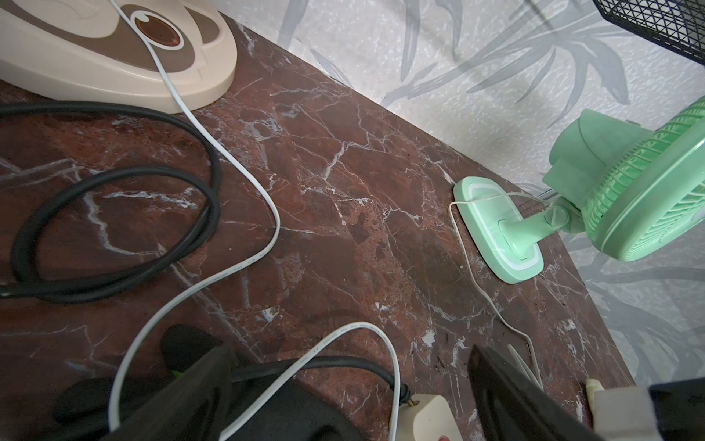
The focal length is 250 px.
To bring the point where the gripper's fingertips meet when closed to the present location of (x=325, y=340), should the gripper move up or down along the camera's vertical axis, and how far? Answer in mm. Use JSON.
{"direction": "down", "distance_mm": 39}

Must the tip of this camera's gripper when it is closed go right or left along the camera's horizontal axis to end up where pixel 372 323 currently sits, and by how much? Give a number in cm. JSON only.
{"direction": "right", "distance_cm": 2.0}

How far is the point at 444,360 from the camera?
264 millimetres

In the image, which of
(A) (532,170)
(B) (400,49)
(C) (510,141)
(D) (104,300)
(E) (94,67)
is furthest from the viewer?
(A) (532,170)

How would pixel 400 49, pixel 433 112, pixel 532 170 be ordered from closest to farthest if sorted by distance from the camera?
pixel 400 49 < pixel 433 112 < pixel 532 170

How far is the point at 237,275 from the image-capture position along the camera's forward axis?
0.194m

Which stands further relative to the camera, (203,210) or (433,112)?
(433,112)

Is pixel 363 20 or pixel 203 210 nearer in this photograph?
pixel 203 210

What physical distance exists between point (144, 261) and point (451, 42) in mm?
496

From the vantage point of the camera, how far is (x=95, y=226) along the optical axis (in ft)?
0.531

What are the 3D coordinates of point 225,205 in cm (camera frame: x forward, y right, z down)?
(21.5, -10.9, -1.1)

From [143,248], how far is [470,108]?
56.8 cm

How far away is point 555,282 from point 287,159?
57.6 centimetres

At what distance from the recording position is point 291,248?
0.229 metres

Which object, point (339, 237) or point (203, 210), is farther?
point (339, 237)

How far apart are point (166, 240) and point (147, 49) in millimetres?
159

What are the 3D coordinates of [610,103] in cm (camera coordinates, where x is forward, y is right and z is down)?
(52.1, 54.8, -22.9)

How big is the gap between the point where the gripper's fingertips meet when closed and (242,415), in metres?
0.097

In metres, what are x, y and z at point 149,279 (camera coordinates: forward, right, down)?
(0.161, -0.131, 0.037)

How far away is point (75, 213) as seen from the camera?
15.9 centimetres

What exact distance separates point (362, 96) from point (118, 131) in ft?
1.120

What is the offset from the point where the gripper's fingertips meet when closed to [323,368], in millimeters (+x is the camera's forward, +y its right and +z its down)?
(101, -22, 60)

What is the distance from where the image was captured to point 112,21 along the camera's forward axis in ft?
0.669

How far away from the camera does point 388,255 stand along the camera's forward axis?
29.1cm

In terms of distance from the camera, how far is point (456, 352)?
0.913 feet

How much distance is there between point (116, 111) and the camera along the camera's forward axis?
19.4 centimetres

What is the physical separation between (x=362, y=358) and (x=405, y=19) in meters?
0.442
